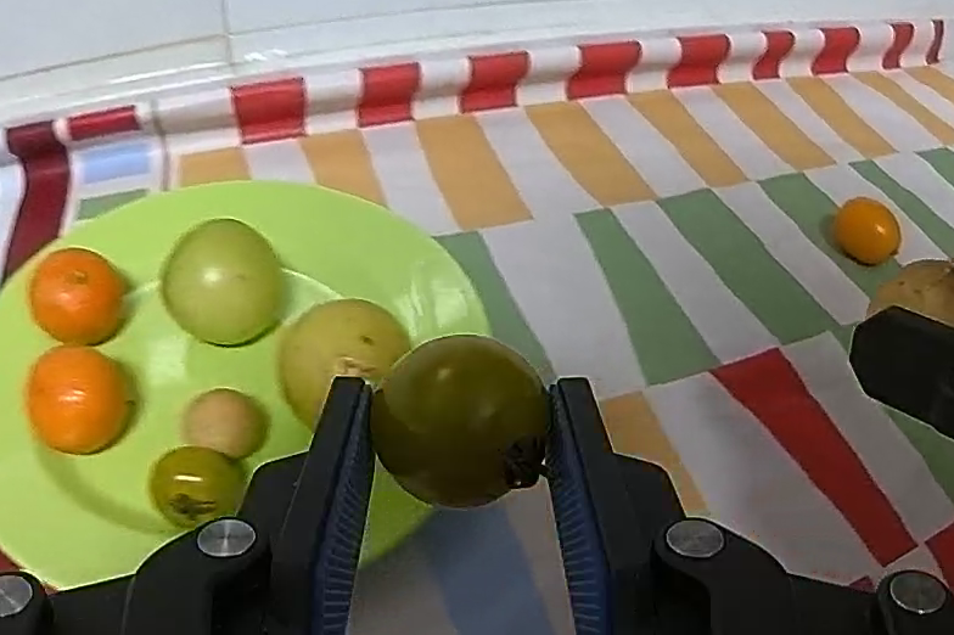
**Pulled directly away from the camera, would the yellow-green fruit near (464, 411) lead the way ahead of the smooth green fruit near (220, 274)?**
No

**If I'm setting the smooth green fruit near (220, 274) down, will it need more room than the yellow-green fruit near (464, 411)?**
Yes

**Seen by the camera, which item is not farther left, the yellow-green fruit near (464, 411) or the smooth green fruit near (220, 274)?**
The yellow-green fruit

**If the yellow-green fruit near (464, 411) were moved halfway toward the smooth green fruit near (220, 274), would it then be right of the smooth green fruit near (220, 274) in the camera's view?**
Yes

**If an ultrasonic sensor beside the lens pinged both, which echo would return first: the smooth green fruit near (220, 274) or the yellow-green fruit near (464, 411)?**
The yellow-green fruit

